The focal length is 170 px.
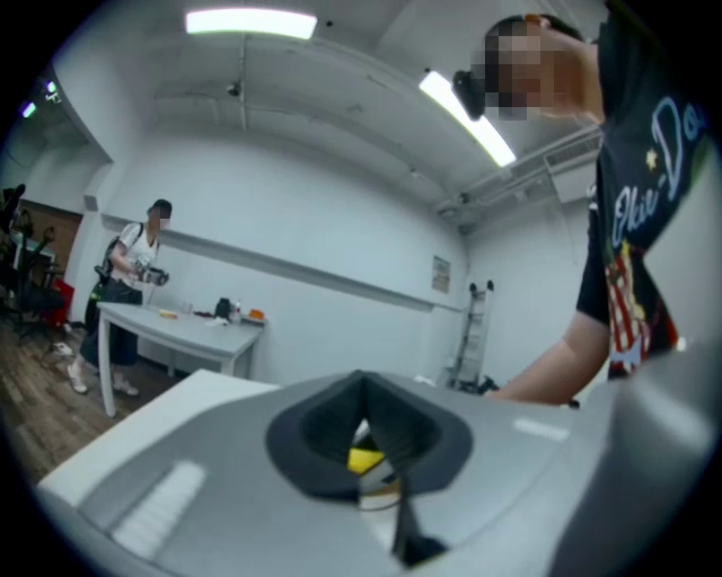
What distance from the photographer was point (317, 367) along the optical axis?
1.78 metres

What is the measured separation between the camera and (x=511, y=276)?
2111 mm

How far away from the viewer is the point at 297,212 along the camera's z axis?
1736mm

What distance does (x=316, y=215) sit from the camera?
5.978ft

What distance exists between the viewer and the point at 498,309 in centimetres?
221.2

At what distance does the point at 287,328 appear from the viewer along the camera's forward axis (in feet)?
5.54

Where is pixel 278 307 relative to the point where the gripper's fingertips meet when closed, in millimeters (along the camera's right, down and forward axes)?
(-895, 144, 1564)

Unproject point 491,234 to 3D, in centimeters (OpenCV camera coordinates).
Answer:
(227.7, -95.0, 252.5)

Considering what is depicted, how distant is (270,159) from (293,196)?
628 mm

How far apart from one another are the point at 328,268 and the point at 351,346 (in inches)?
37.45

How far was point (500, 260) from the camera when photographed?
231.7 centimetres

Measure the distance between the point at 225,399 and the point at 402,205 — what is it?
2720 millimetres

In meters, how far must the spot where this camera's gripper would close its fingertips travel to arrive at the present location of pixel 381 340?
2.14

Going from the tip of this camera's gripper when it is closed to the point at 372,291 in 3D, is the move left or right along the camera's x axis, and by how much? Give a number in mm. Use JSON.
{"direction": "right", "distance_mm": 121}

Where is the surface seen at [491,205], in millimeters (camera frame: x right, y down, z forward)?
(2327, -1503, 2472)

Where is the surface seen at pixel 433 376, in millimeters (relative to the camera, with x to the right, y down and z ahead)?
(1143, 1429, 2442)

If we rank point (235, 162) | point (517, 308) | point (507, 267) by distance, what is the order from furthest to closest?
point (507, 267)
point (517, 308)
point (235, 162)

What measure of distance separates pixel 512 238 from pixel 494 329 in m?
1.49

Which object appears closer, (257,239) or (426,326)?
(257,239)

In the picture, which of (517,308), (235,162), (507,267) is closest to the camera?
(235,162)

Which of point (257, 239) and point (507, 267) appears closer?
point (257, 239)

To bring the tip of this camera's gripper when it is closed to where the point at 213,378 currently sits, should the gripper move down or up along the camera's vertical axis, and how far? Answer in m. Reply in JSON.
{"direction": "down", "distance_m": 0.212}

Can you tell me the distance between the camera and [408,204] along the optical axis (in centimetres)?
242.9

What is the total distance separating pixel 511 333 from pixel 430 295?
133.3cm

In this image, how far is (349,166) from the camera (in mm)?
2057

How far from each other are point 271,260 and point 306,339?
3.067 feet

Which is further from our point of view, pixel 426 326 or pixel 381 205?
pixel 426 326
